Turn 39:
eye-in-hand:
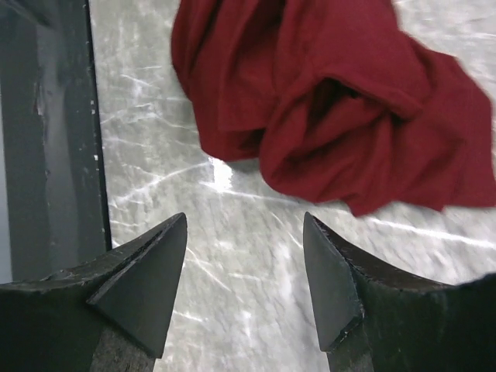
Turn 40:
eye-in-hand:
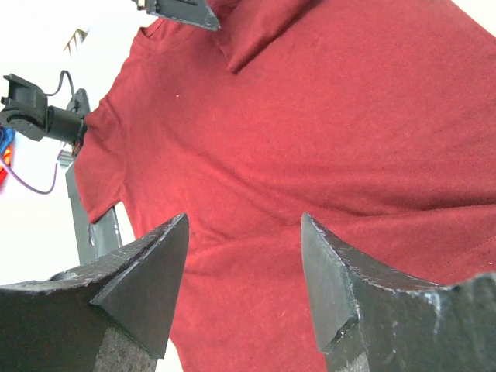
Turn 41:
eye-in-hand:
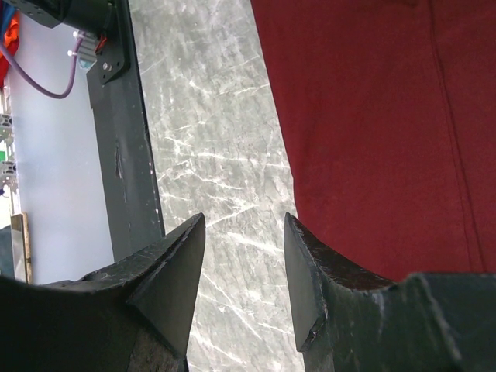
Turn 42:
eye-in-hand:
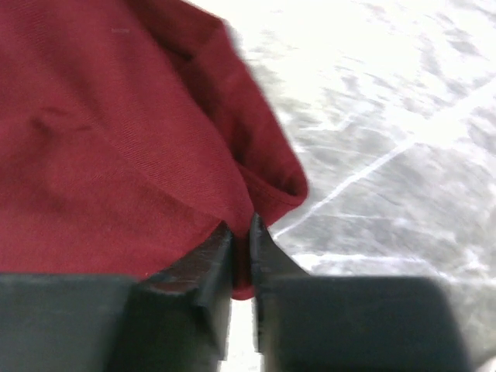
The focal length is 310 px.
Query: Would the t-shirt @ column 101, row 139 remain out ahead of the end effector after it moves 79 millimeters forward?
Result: no
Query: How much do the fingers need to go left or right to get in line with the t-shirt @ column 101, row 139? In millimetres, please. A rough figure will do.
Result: left: 79 millimeters
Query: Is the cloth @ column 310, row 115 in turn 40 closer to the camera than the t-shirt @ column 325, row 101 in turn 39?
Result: no
